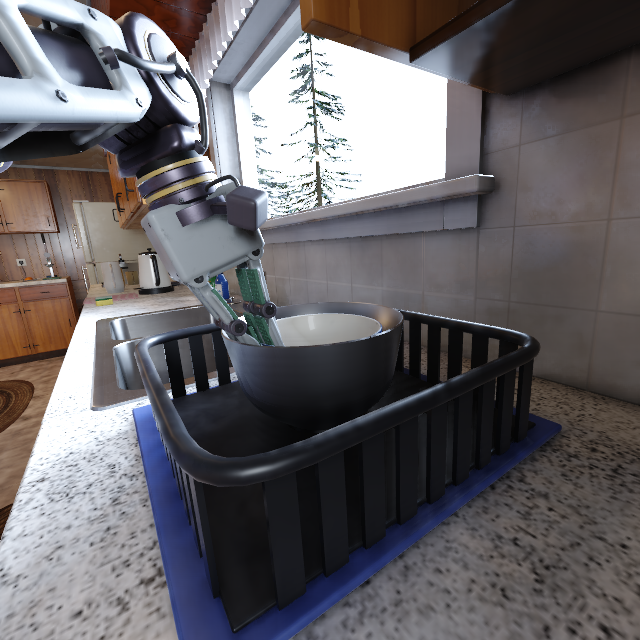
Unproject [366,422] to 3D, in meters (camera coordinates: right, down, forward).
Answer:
(0.028, 0.061, 0.195)

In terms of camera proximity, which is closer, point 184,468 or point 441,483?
point 184,468

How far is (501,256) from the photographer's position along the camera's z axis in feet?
1.622

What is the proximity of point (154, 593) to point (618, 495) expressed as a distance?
350 mm

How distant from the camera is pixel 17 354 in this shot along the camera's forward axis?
364.7 centimetres

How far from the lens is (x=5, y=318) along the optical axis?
3546mm

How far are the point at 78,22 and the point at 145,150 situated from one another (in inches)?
3.05

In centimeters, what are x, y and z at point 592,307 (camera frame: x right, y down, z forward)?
(34.0, -1.6, 41.2)

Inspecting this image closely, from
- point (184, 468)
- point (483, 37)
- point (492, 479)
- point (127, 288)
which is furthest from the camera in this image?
point (127, 288)

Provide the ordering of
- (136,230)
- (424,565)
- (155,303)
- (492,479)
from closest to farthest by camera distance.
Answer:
(424,565)
(492,479)
(155,303)
(136,230)

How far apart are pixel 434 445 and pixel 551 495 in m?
0.115

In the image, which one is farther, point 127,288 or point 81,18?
point 127,288

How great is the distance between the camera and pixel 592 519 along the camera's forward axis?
24.3 centimetres

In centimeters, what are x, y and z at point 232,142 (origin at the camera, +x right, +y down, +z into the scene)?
(-38.9, -78.8, 146.5)

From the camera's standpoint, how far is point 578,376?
0.438 m

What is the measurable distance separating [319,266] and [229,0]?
813mm

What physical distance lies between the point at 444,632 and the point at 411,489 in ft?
0.250

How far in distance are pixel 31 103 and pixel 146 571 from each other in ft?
0.912

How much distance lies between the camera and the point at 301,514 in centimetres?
24.9

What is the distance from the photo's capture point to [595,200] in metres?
0.391

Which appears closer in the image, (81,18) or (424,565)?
(81,18)

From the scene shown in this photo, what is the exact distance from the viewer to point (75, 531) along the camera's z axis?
262mm

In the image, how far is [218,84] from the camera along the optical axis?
4.584 feet
